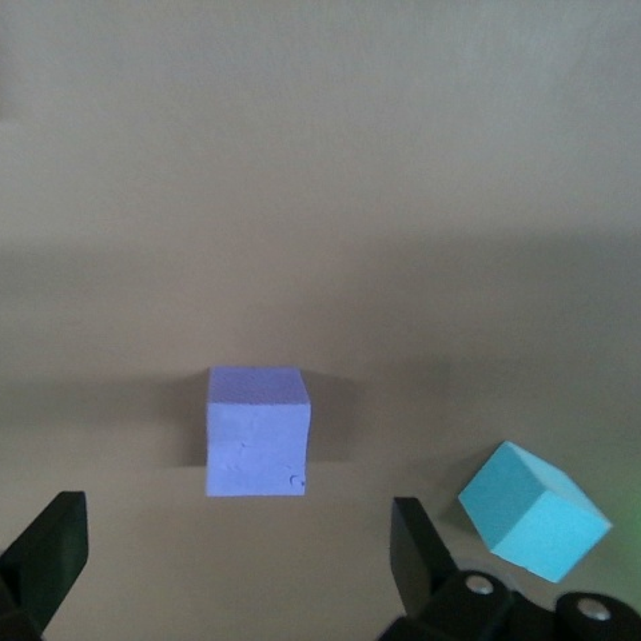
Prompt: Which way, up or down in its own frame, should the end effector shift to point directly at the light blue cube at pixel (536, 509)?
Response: down

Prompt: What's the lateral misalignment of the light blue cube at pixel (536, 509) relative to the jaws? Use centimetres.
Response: right 18.0 cm

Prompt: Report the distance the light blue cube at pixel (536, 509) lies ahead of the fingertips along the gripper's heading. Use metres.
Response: about 0.162 m

